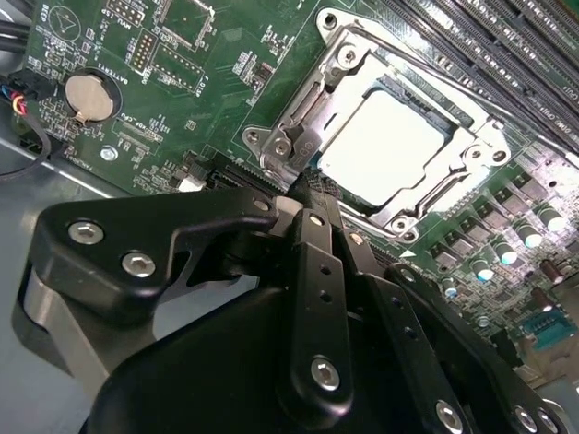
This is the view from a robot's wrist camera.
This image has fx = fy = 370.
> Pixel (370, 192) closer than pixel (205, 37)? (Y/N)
N
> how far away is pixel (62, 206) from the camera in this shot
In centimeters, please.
7
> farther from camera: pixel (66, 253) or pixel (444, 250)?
pixel (444, 250)
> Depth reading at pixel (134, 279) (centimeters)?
7
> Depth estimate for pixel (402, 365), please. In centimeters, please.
7
